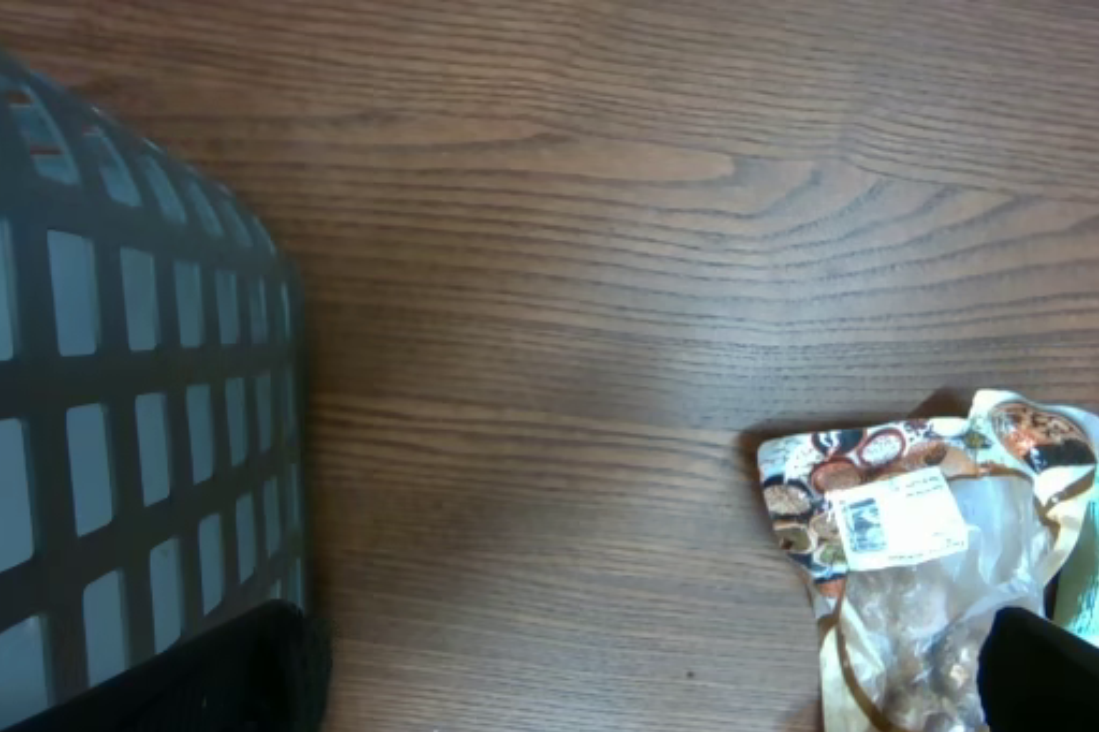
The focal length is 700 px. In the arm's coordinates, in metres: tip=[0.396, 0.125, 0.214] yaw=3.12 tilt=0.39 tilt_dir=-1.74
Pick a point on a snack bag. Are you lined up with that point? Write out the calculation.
Snack bag: pixel (928, 507)
Spot straight below the gripper: (618, 430)
Error right in the picture ≈ 0.128 m
Error up in the picture ≈ -0.027 m
Picture right, in the arm's axes = (cos(yaw), sin(yaw)) = (cos(3.12), sin(3.12)) = (-1.000, 0.022)
Picture up, in the arm's axes = (-sin(yaw), cos(yaw)) = (-0.022, -1.000)
Move = error right · picture right + error up · picture up = 0.128 · (-1.000, 0.022) + (-0.027) · (-0.022, -1.000) = (-0.127, 0.030) m
Goal = tip + move = (0.396, 0.125) + (-0.127, 0.030) = (0.269, 0.155) m
Length of the move = √((-0.127)² + 0.030²) = 0.130 m
Lined up (within 0.02 m)? 0.130 ≥ 0.02, so no
